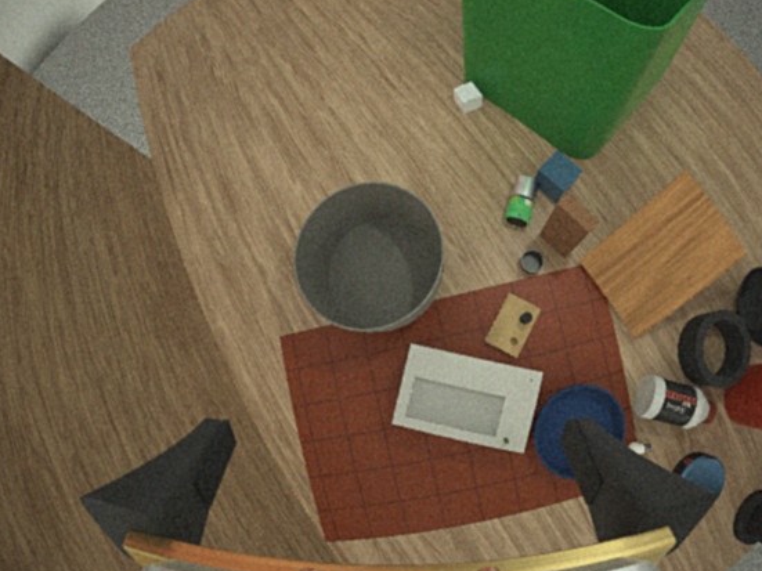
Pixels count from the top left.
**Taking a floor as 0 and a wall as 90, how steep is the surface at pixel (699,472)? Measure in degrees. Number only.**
1

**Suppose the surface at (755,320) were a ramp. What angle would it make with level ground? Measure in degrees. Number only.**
0

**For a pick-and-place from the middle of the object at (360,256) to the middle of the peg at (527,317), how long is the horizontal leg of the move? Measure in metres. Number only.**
0.19

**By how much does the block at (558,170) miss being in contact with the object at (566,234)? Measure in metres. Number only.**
0.04

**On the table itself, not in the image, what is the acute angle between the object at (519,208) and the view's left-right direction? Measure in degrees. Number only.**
70

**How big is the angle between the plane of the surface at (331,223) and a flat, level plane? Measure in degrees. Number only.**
85

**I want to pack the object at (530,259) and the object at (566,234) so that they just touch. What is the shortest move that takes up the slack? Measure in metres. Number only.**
0.02

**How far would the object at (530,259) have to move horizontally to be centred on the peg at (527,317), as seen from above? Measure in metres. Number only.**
0.07

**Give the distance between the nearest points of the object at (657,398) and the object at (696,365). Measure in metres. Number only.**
0.01

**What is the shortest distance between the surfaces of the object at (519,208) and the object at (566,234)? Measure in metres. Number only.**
0.02

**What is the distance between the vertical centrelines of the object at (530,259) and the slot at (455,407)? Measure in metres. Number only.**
0.20

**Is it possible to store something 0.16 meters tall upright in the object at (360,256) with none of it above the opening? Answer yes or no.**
no

